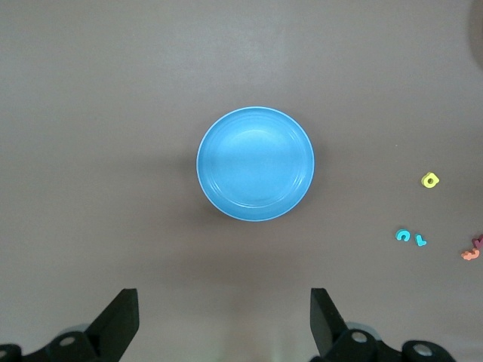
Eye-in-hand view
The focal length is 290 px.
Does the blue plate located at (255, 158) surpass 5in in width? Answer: yes
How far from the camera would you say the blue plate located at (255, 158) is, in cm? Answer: 50.9cm
